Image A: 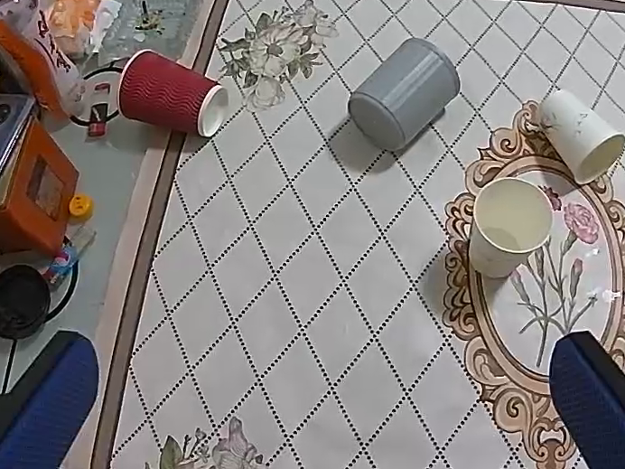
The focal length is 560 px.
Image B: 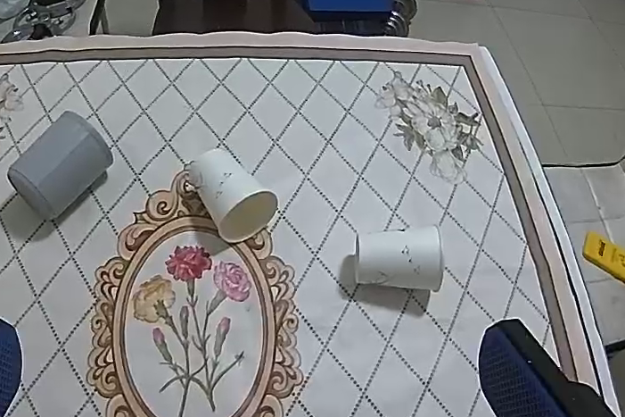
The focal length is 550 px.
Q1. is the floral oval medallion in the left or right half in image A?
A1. Right

